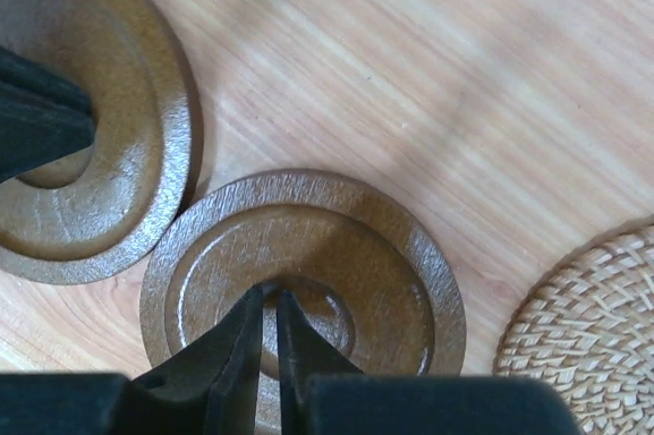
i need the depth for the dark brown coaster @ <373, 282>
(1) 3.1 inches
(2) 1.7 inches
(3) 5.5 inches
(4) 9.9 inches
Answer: (3)
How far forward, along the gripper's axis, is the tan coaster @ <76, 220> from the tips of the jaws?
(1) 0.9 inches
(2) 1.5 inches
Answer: (1)
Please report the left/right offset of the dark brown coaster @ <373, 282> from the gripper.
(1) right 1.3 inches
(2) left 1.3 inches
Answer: (1)
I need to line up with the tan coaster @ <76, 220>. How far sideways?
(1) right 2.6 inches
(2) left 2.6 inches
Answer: (2)
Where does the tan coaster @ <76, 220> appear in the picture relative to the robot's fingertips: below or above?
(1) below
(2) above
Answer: (2)
